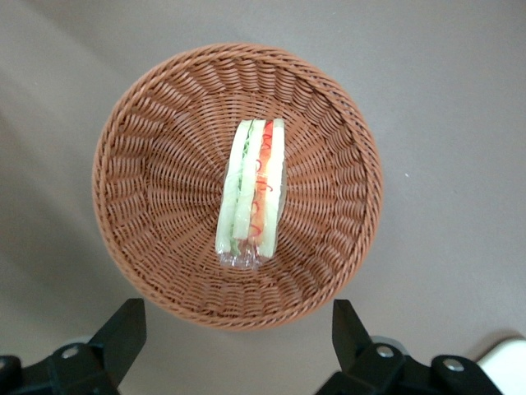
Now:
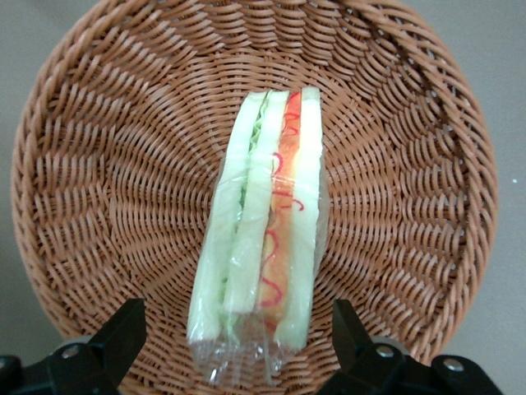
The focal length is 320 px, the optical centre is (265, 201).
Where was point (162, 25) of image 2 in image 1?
[188, 79]
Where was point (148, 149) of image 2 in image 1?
[175, 153]
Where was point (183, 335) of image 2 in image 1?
[196, 276]
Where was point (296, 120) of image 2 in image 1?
[269, 139]
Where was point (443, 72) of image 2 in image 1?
[352, 115]
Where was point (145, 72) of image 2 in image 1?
[175, 105]
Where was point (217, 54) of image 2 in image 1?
[220, 94]
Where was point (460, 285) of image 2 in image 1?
[363, 235]
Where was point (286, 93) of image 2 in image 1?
[264, 121]
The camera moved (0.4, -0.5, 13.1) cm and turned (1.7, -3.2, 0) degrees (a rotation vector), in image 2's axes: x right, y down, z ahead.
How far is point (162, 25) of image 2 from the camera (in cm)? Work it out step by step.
Same point in image 1: (188, 79)
Lens distortion: small
Without the rotation = (188, 79) rotated by (-1.7, 3.2, 0) degrees = (207, 91)
Parallax in y = 91 - 25 = 66 px
Pixels from centre = 91 - 201 = -110 px
Depth = (focal length × move down - pixels from centre × move ahead) / parallax = (320 × (-0.5) - (-110) × 13.1) / 66 = (-160 - (-1441)) / 66 = 1281 / 66 = 19.4 cm
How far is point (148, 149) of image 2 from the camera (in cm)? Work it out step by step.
Same point in image 1: (175, 153)
Lens distortion: small
Without the rotation = (175, 153) rotated by (-1.7, 3.2, 0) degrees = (194, 163)
Parallax in x = 194 - 148 = 46 px
Pixels from centre = 194 - 265 = -71 px
Depth = (focal length × move right - pixels from centre × move ahead) / parallax = (320 × 0.4 - (-71) × 13.1) / 46 = (128 - (-930.1)) / 46 = 1058.1 / 46 = 23.0 cm
